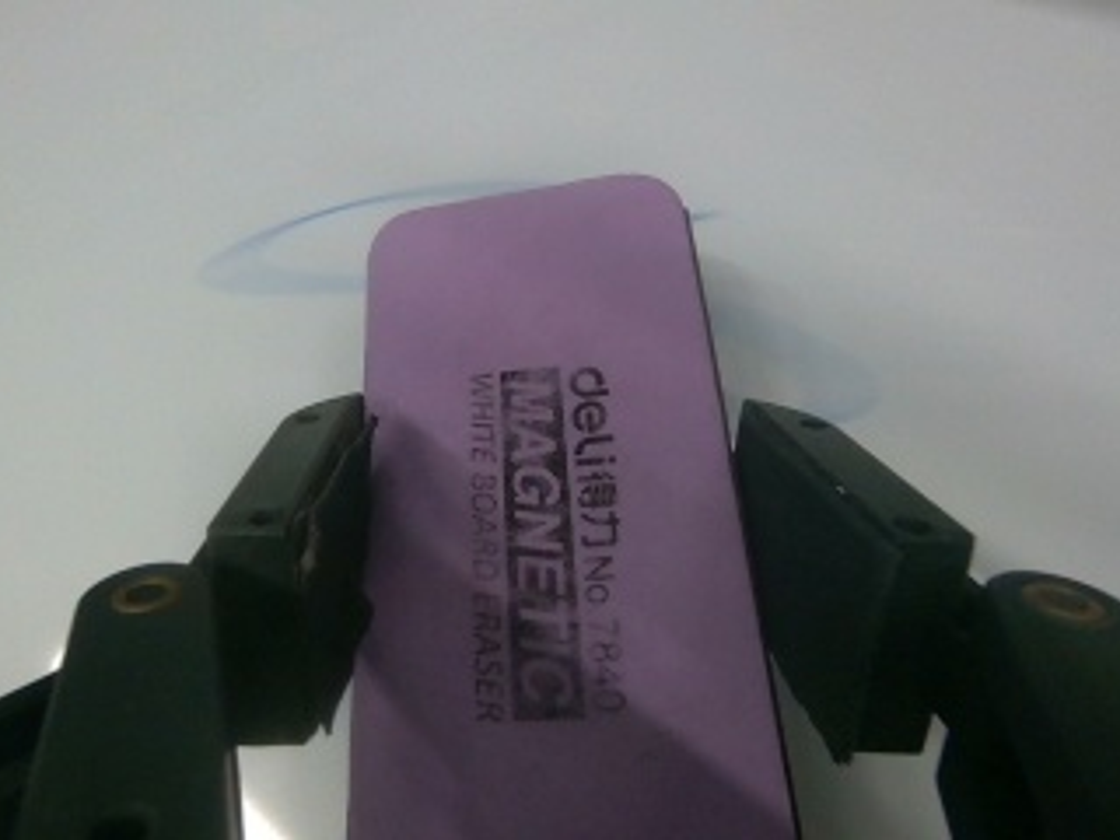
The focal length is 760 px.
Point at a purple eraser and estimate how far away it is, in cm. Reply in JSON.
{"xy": [565, 701], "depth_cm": 7.8}
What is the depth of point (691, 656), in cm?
7.8
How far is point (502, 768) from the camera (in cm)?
7.7
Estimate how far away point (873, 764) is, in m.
0.096
